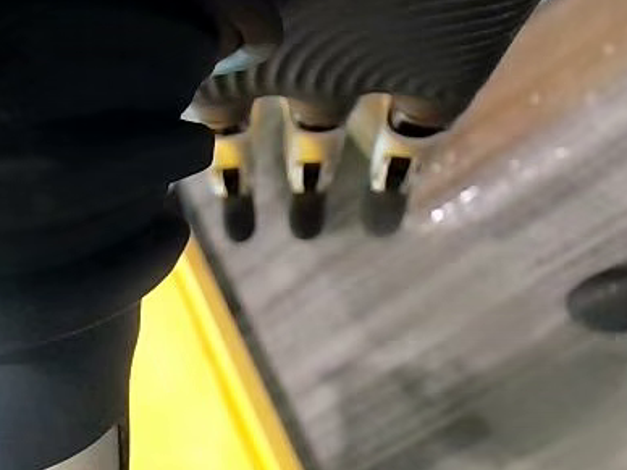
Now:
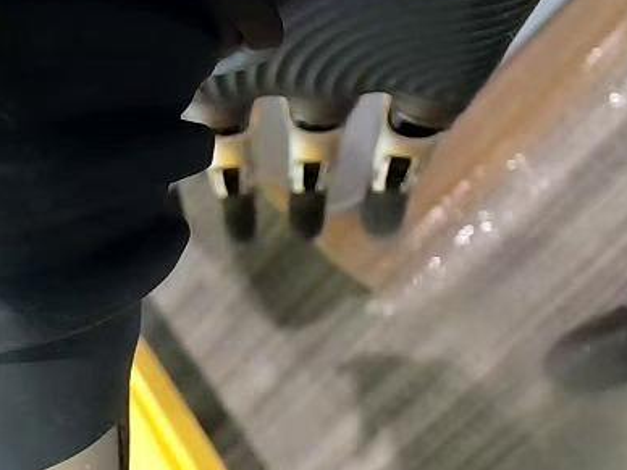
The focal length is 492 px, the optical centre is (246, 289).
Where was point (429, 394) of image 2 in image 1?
[445, 313]
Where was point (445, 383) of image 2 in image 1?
[461, 306]
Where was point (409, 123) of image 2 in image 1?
on the gripper
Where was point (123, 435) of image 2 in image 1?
on the gripper
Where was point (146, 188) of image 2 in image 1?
on the gripper
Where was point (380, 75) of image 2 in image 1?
on the gripper
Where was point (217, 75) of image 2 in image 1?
on the gripper
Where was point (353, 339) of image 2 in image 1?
[379, 252]
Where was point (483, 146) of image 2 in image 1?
[557, 69]
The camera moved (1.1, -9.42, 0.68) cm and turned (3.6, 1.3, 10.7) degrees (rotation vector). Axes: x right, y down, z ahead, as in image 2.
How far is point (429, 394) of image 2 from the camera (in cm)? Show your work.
In image 1: (445, 313)
Lens distortion: small
Corrected for the turn = (445, 313) rotated by (-3.6, -1.3, -10.7) degrees = (437, 307)
Shift in y = 307 − 394 = -87 px
Pixels from centre = 307 − 289 = 18 px
Depth = (focal length × move down − pixels from centre × move ahead) / shift = (492 × (-9.42) − 18 × 0.68) / (-87) = (-4634.64 − 12.24) / (-87) = -4646.88 / (-87) = 53.4 cm
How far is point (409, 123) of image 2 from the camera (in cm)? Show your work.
In image 1: it moves with the camera, so can't triangulate
Depth ≈ 13.4 cm
